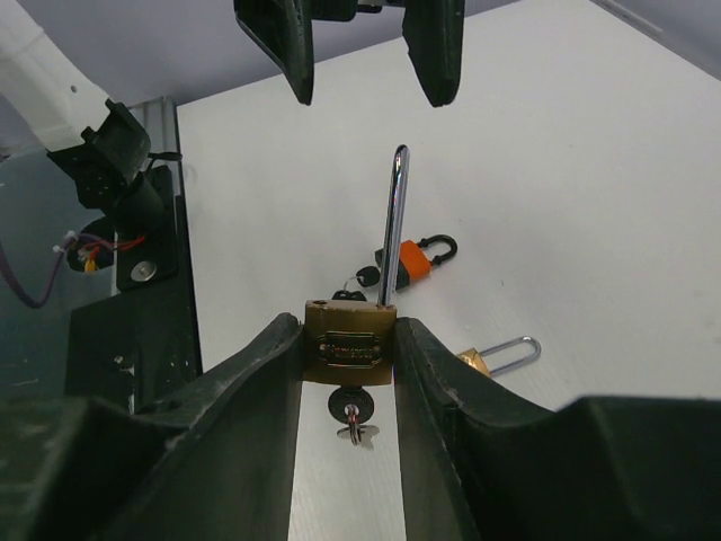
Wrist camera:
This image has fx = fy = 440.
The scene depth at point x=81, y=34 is 63.4 centimetres.
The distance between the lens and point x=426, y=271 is 44.3 centimetres.
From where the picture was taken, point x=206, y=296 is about 48.1 centimetres away.
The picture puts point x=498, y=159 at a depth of 53.5 centimetres.
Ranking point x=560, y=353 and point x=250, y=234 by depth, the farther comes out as point x=250, y=234.
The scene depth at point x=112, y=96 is 71.2 centimetres.
